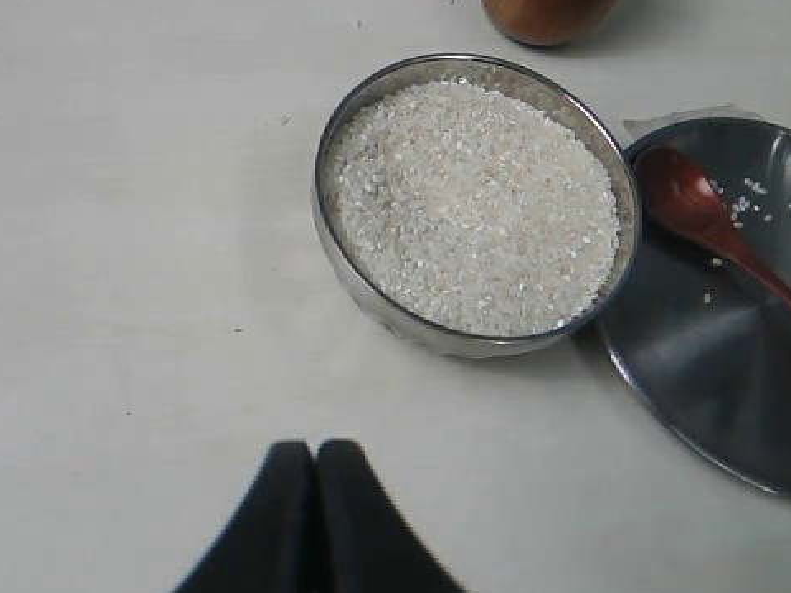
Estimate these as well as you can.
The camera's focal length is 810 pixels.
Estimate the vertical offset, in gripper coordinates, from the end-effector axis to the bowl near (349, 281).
0.041 m down

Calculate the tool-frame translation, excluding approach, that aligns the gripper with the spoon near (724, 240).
0.203 m to the right / 0.047 m down

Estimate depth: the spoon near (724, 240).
0.399 m

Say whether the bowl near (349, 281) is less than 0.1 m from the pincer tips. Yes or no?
no

